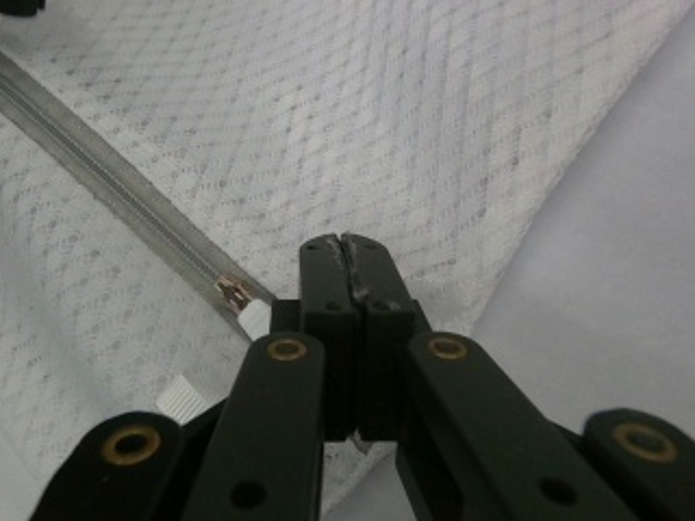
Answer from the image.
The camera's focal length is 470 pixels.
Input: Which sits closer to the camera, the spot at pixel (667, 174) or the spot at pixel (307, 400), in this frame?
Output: Looks like the spot at pixel (307, 400).
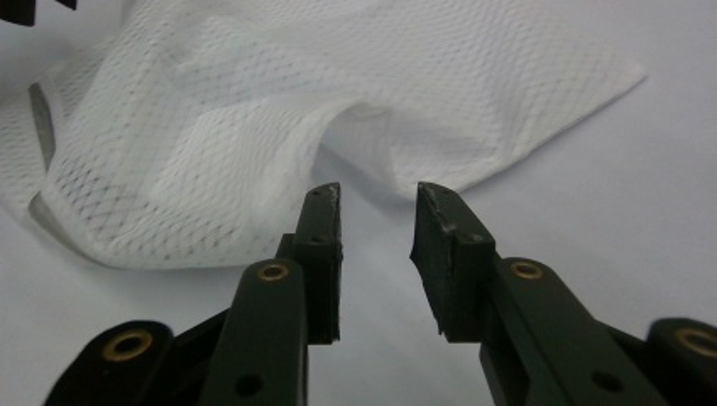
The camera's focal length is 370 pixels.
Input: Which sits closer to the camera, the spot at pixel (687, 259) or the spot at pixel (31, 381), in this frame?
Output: Looks like the spot at pixel (687, 259).
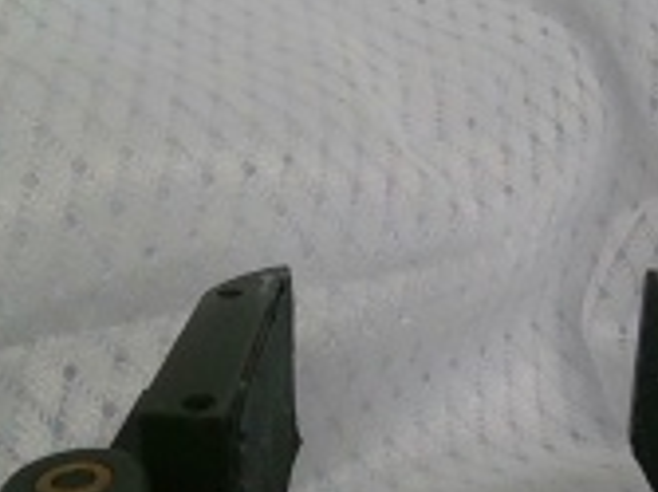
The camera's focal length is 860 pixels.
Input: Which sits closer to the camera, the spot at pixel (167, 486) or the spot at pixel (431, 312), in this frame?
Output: Looks like the spot at pixel (167, 486).
